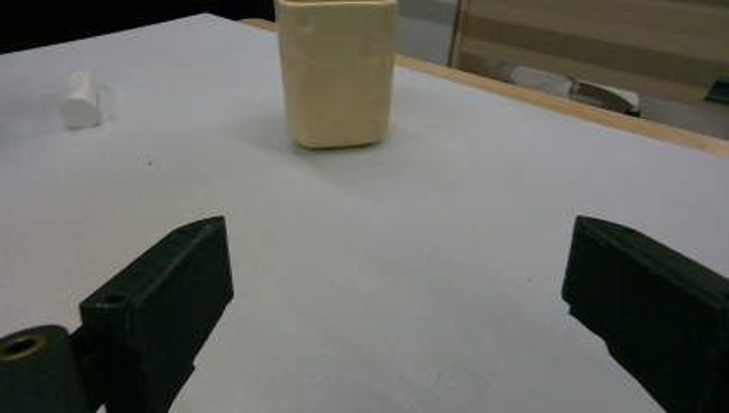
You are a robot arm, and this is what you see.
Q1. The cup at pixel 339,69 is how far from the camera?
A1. Roughly 25.8 cm from the viewpoint.

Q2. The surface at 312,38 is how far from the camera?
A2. Roughly 24.1 cm from the viewpoint.

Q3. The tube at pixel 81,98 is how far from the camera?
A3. Roughly 31.2 cm from the viewpoint.

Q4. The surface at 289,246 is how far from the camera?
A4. Roughly 22.0 cm from the viewpoint.

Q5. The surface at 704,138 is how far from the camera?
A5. Roughly 38.2 cm from the viewpoint.

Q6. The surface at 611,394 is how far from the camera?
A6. Roughly 15.9 cm from the viewpoint.

